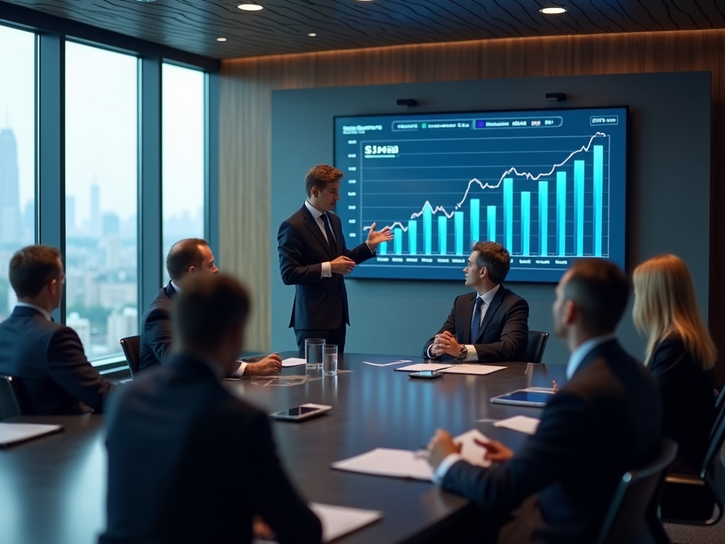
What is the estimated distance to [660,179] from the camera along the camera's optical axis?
6.86 metres

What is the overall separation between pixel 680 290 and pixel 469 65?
15.2ft

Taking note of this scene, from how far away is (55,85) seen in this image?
22.0ft

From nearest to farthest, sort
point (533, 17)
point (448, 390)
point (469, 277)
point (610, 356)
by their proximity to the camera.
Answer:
point (610, 356) → point (448, 390) → point (469, 277) → point (533, 17)

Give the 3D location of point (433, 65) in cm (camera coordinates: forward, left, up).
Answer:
(766, -61, 178)

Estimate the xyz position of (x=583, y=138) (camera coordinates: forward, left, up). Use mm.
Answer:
(6974, -1735, 1046)

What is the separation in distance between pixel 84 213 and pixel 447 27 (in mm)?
3291

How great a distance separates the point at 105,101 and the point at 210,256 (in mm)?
3900

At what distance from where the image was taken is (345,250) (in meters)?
5.87

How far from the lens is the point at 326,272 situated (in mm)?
5446

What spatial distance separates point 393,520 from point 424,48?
621 cm

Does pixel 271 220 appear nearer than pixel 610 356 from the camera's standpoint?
No

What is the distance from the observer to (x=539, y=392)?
139 inches

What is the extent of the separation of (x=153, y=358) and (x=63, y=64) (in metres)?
3.57

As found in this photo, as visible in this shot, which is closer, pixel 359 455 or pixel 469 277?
pixel 359 455

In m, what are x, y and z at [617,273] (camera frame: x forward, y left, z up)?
(2.29, -0.66, 0.00)

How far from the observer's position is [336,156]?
7710mm

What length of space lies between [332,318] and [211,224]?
11.0ft

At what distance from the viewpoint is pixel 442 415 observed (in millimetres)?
3119

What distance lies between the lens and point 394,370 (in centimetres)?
424

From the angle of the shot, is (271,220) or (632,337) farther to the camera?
(271,220)

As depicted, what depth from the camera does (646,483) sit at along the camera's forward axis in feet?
6.88

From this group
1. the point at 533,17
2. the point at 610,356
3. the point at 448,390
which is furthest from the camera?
the point at 533,17
